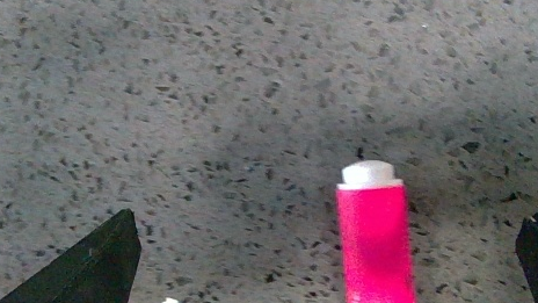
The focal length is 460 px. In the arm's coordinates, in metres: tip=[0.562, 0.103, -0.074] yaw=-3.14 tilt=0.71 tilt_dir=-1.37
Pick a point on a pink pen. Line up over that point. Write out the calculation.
Pink pen: pixel (372, 214)
Spot straight below the gripper: (323, 221)
Error right in the image ≈ 0.012 m
Error up in the image ≈ 0.002 m
Image right, in the arm's axes = (cos(yaw), sin(yaw)) = (cos(-3.14), sin(-3.14)) = (-1.000, -0.002)
Image up, in the arm's axes = (-sin(yaw), cos(yaw)) = (0.002, -1.000)
Move = error right × image right + error up × image up = 0.012 × (-1.000, -0.002) + 0.002 × (0.002, -1.000) = (-0.012, -0.002) m
New position = tip + move = (0.562, 0.103) + (-0.012, -0.002) = (0.550, 0.101) m
Distance to move = √((-0.012)² + (-0.002)²) = 0.012 m
Already lined up (within 0.02 m)? 0.012 < 0.02, so yes
